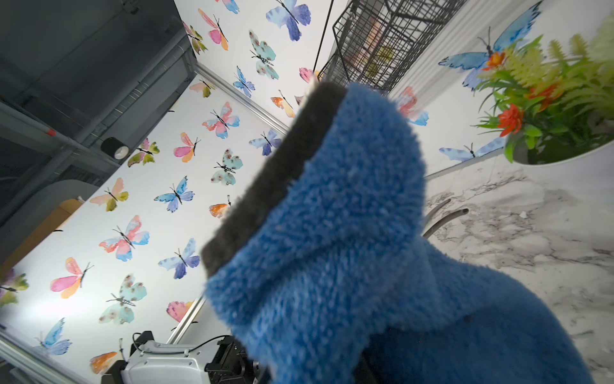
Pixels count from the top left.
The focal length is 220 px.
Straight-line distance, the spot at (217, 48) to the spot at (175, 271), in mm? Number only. 772
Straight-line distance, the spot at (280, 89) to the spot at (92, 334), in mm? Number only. 974
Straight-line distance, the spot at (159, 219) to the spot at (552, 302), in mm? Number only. 1028
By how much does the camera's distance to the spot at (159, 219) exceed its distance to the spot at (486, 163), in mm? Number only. 369
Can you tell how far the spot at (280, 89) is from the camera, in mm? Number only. 752
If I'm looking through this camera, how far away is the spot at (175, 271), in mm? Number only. 793
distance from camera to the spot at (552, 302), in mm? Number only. 240
